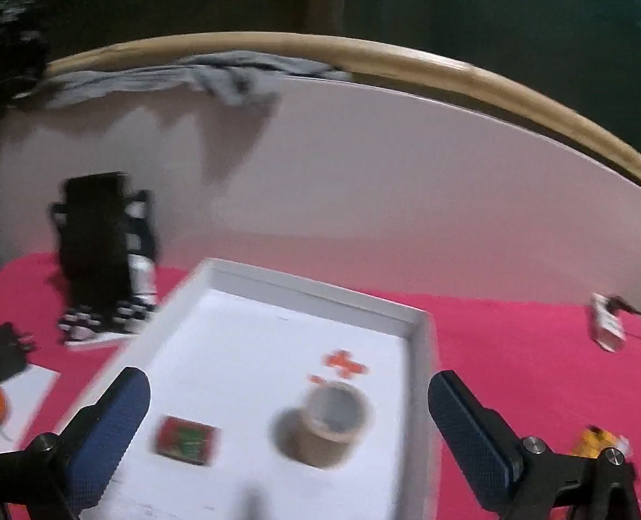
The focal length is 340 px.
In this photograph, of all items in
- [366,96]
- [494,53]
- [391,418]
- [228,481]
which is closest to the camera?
[228,481]

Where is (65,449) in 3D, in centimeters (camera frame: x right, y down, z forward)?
(-6.0, 4.5, 5.3)

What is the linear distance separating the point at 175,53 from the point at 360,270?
341 mm

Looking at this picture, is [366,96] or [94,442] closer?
[94,442]

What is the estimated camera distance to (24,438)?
0.16 metres

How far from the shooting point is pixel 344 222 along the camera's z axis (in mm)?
389

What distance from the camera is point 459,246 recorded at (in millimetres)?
411

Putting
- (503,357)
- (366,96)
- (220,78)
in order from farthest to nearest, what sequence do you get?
(503,357)
(366,96)
(220,78)

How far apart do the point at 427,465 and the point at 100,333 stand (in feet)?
1.01

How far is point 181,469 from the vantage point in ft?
0.63

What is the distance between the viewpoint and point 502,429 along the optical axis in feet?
0.24

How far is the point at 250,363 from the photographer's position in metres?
0.30

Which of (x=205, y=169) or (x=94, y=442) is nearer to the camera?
(x=94, y=442)

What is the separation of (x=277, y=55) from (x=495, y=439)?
0.37 meters

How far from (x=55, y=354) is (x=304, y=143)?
0.34m

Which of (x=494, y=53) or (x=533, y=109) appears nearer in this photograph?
(x=533, y=109)

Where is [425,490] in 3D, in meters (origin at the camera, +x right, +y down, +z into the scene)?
(0.074, 0.150, 0.177)

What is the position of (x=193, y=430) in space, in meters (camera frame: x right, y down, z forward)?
(-0.094, 0.129, 0.218)

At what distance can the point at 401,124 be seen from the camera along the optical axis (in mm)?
338

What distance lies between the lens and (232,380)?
0.28 metres

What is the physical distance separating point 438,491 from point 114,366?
0.28m

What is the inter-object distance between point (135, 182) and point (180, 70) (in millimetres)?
141

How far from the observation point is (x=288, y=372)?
294 mm
